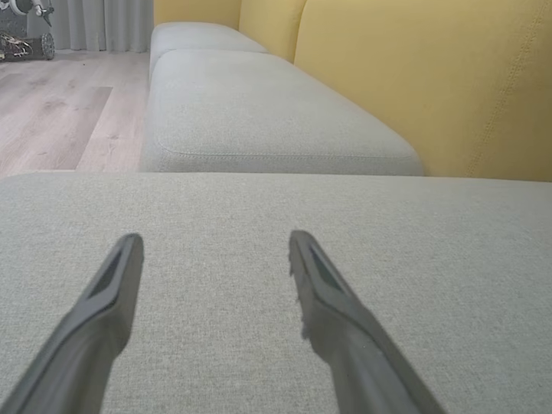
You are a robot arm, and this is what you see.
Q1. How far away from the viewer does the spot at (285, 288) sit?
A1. The camera is 31.6 cm from the spot at (285, 288).

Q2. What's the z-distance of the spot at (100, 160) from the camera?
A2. I'd estimate 131.3 cm.

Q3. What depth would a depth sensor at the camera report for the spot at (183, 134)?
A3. It's about 69.5 cm away.

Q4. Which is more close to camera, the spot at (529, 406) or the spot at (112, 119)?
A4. It looks like the spot at (529, 406) is nearer.

